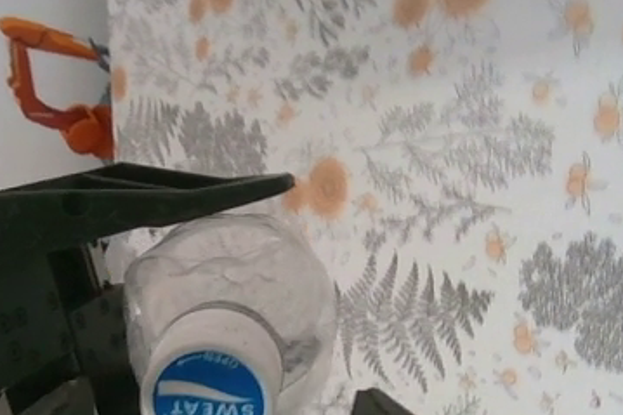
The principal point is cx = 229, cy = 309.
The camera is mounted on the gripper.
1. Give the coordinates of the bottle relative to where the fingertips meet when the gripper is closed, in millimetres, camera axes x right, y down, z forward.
[2, -18, 7]
